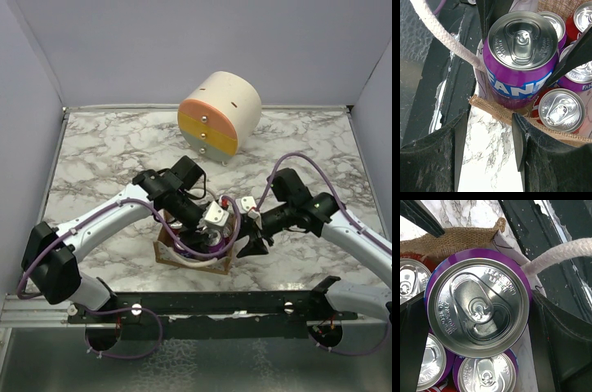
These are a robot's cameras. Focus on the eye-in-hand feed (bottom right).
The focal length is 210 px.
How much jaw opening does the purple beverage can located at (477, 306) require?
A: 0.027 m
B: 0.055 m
B
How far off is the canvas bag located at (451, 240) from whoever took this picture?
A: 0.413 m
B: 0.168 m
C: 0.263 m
B
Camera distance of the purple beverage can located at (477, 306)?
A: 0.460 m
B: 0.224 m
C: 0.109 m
C
